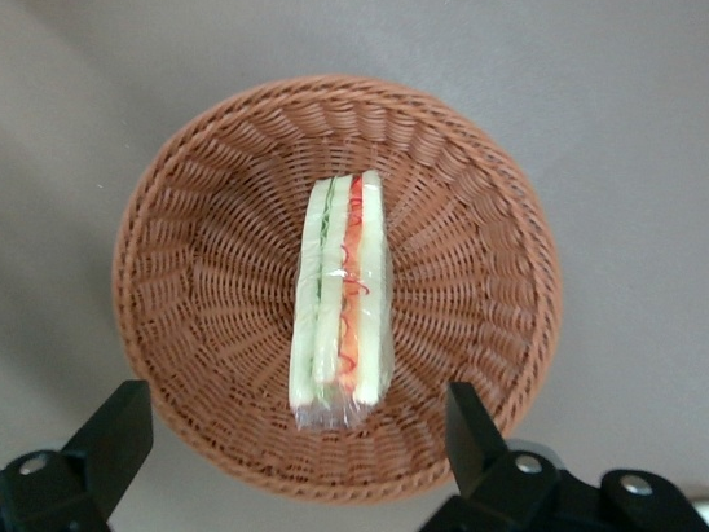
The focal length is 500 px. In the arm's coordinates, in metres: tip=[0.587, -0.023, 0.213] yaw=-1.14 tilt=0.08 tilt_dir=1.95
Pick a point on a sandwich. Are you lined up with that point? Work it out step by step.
Sandwich: at (339, 300)
Going straight down, the gripper lands at: (335, 285)
Offset right in the picture ≈ 0.002 m
Offset up in the picture ≈ -0.008 m
Picture right, in the arm's axes = (cos(yaw), sin(yaw)) = (cos(-1.14), sin(-1.14)) = (0.418, -0.909)
Picture up, in the arm's axes = (-sin(yaw), cos(yaw)) = (0.909, 0.418)
Move = offset right × picture right + offset up × picture up = 0.002 × (0.418, -0.909) + (-0.008) × (0.909, 0.418) = (-0.006, -0.005) m
Goal = tip + move = (0.587, -0.023) + (-0.006, -0.005) = (0.581, -0.028) m
Distance to move = √((-0.006)² + (-0.005)²) = 0.008 m
Lined up (within 0.02 m)? 0.008 < 0.02, so yes
